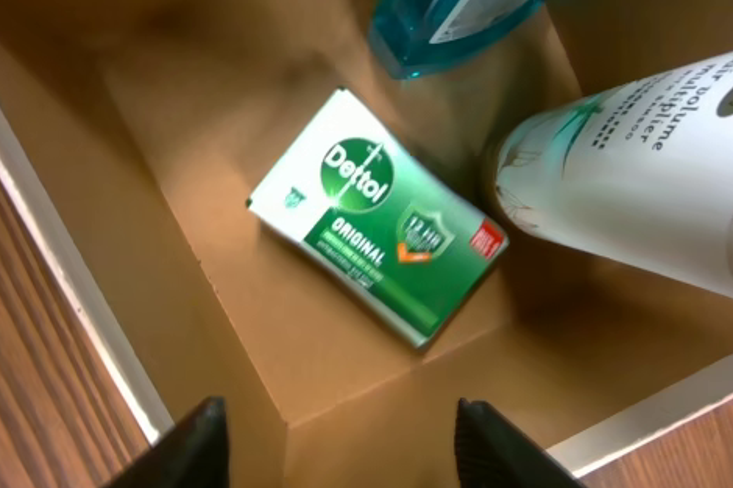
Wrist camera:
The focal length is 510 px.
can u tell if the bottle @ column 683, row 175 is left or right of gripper right
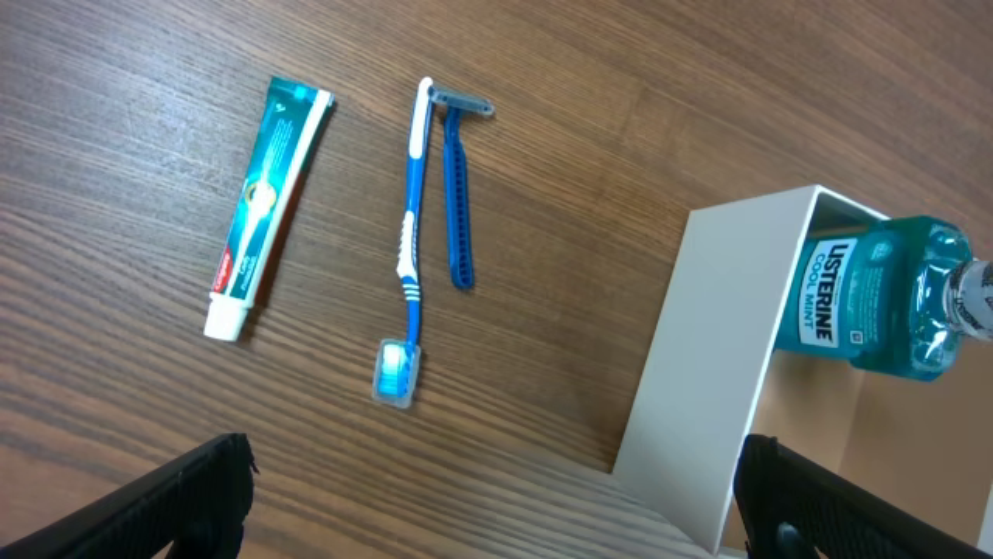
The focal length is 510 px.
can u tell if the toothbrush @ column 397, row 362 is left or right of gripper left
